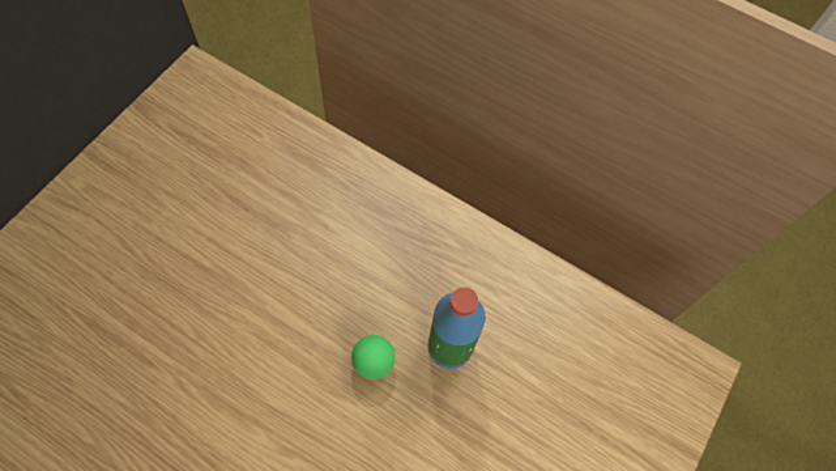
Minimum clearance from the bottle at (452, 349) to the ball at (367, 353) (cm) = 4.6
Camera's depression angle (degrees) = 65
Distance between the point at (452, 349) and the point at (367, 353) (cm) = 10.8
